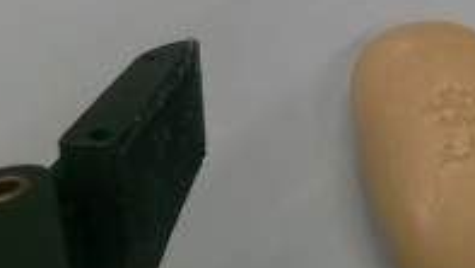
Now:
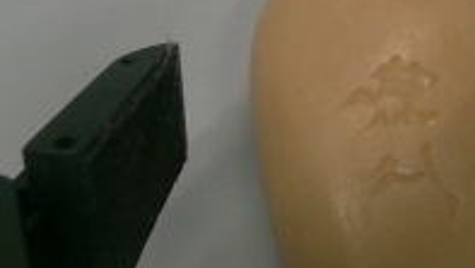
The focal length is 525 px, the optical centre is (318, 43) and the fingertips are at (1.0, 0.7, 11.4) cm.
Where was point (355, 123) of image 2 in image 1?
[427, 124]
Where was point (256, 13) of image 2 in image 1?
[353, 60]
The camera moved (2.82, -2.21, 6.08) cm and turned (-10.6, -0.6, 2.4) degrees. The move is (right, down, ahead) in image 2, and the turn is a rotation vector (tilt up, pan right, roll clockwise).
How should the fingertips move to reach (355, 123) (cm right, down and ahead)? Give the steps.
In image 1: (427, 124)
Lens distortion: small
With the camera's turn undone = (427, 124) rotated by (10.6, 0.6, -2.4) degrees = (433, 22)
Shift in y = 22 - 123 = -101 px
Pixels from centre = 22 - 43 = -21 px
Depth = (focal length * move down - pixels from centre * move ahead) / shift = (525 * (-2.21) - (-21) * 6.08) / (-101) = (-1160.25 - (-127.68)) / (-101) = -1032.57 / (-101) = 10.2 cm
Right of the camera = (x - centre x) * depth / focal length = (355 - 318) * 10.2 / 525 = 0.7 cm
Down from the camera = (y - centre y) * depth / focal length = (123 - 43) * 10.2 / 525 = 1.6 cm
From the fingertips = (right, down, depth) - fingertips = (0.7, 1.6, 10.2) - (1.0, 0.7, 11.4) = (-0.3, 0.9, -1.2) cm
Between the fingers? yes
